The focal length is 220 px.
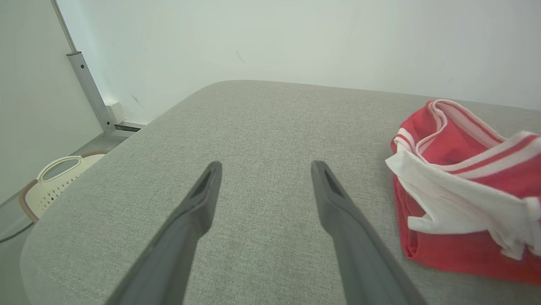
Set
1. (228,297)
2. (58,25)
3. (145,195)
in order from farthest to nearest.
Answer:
(58,25), (145,195), (228,297)

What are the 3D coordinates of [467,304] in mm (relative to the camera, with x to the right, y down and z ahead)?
(144, 111, 149)

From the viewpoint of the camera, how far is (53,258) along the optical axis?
0.190 m

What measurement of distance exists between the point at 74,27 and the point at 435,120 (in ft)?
3.484

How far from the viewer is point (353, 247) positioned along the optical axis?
0.067m

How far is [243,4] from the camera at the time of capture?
0.599 metres

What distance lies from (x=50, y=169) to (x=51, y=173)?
10 millimetres

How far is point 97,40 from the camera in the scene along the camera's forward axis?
29.72 inches

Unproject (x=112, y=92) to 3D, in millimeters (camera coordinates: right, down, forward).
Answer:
(-635, -245, 860)

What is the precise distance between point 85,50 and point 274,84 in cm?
79.2

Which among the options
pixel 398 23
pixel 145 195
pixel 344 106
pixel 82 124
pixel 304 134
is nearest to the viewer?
pixel 145 195

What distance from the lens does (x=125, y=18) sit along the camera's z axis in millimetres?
693

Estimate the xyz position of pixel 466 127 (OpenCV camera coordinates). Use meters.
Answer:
(0.185, -0.024, 0.204)

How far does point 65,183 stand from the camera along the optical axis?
0.569m

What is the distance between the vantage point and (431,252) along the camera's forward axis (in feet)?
0.542

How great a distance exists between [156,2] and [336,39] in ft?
1.768

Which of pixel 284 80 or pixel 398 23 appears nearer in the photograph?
pixel 398 23

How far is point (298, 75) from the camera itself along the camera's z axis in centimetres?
66.2

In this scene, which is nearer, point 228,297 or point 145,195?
point 228,297

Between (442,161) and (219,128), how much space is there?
0.879ft

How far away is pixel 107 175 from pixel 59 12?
30.65 inches

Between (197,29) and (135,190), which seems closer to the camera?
(135,190)

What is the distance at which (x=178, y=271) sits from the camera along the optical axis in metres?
0.063
